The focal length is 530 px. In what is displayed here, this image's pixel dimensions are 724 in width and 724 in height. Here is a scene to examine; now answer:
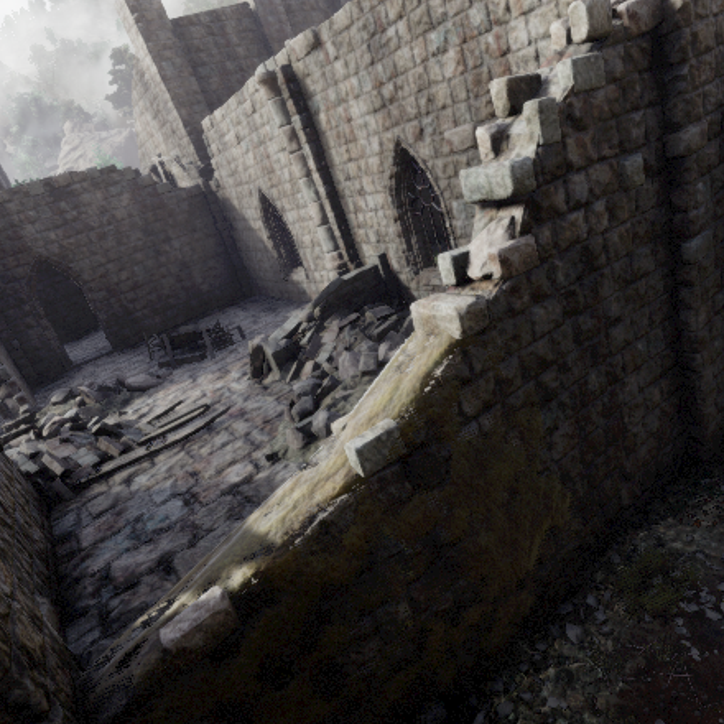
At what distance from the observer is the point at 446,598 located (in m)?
5.80

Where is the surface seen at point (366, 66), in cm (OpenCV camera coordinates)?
(14, -623, 1130)

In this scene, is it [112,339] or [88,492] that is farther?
[112,339]

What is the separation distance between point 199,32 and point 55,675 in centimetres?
2422

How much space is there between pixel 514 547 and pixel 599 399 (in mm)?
2319

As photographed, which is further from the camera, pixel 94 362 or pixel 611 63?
pixel 94 362

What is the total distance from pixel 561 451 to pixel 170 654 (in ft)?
15.8

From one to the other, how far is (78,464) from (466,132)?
9.96 meters

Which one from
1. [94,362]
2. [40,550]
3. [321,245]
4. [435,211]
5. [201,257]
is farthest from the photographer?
[435,211]

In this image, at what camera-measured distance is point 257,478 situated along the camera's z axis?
28.6 feet

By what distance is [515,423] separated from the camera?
19.6 ft

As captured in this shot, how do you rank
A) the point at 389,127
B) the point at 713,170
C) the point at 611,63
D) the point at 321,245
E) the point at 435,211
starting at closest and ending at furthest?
the point at 611,63 → the point at 713,170 → the point at 389,127 → the point at 321,245 → the point at 435,211

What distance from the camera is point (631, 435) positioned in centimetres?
738

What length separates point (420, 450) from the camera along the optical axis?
5356mm

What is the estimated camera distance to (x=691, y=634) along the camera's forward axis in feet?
19.3

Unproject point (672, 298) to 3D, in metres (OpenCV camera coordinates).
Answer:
(4.57, -0.93, 7.34)

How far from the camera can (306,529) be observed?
15.9ft

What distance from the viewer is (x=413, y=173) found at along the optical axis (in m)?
12.4

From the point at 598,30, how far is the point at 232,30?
70.2 feet

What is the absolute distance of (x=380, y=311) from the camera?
510 inches

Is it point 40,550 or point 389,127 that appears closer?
point 40,550

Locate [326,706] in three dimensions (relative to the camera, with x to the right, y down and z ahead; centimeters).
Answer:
(-32, 328, 499)

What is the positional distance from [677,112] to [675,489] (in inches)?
220
